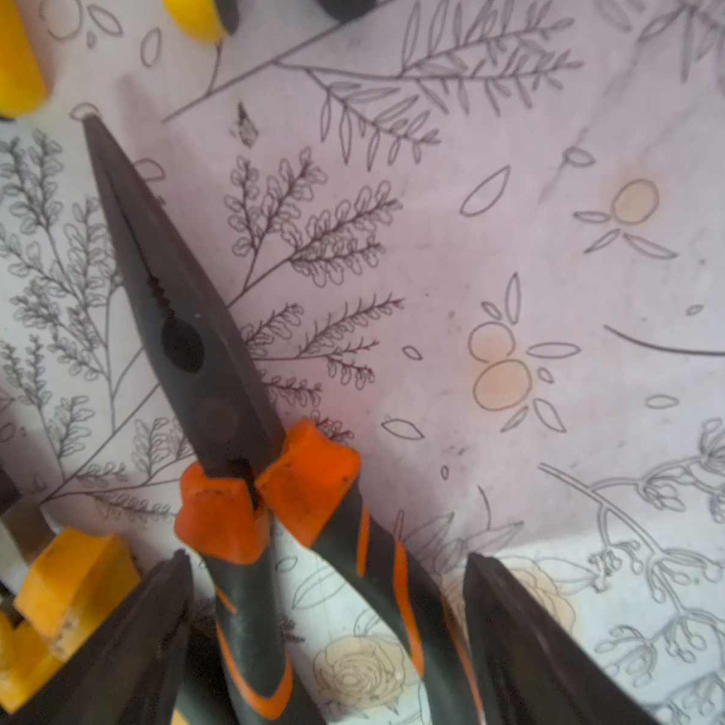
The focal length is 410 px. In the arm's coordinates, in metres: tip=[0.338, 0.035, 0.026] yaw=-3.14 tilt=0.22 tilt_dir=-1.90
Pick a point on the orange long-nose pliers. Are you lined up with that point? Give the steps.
Orange long-nose pliers: pixel (190, 352)
Spot straight below the gripper: (320, 547)
Gap right in the picture ≈ -0.027 m
Gap up in the picture ≈ 0.052 m
Picture right, in the arm's axes = (cos(yaw), sin(yaw)) = (cos(-3.14), sin(-3.14)) = (-1.000, -0.002)
Picture up, in the arm's axes = (-sin(yaw), cos(yaw)) = (0.002, -1.000)
Move = gap right × picture right + gap up × picture up = -0.027 × (-1.000, -0.002) + 0.052 × (0.002, -1.000) = (0.027, -0.052) m
New position = tip + move = (0.338, 0.035) + (0.027, -0.052) = (0.365, -0.017) m
Distance to move = √(0.027² + (-0.052)²) = 0.059 m
Lined up (within 0.02 m)? 0.059 ≥ 0.02, so no
